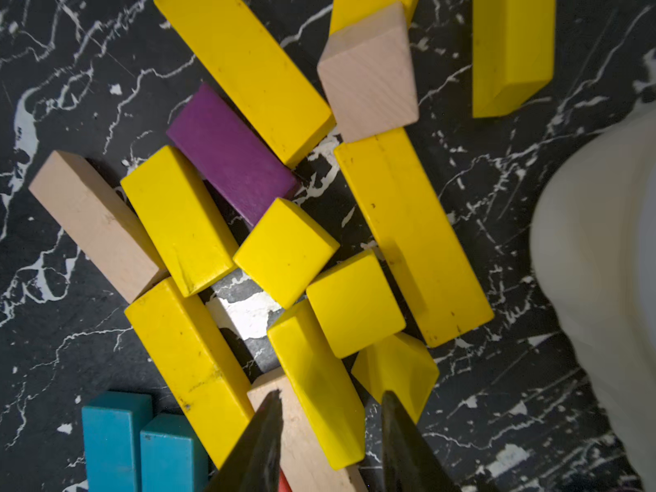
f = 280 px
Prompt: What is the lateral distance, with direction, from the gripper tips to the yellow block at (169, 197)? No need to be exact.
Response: Left: 8 cm.

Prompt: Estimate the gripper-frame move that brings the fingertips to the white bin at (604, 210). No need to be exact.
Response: Right: 8 cm, up: 6 cm and forward: 2 cm.

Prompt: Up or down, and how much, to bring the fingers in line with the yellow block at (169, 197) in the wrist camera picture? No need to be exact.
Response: Up: 5 cm.

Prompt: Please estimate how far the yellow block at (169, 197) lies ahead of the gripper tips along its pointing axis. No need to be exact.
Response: 6 cm.

